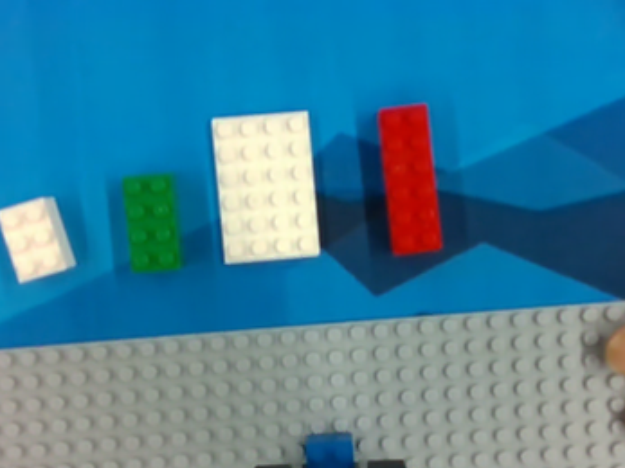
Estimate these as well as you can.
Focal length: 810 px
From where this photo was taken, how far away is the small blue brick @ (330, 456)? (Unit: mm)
269 mm.

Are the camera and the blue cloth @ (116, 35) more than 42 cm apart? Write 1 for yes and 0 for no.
0

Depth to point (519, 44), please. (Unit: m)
0.273 m.

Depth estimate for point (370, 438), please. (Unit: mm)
282 mm.

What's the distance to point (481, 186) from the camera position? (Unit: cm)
27.6 cm.

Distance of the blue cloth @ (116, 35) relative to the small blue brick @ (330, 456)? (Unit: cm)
15.7 cm.

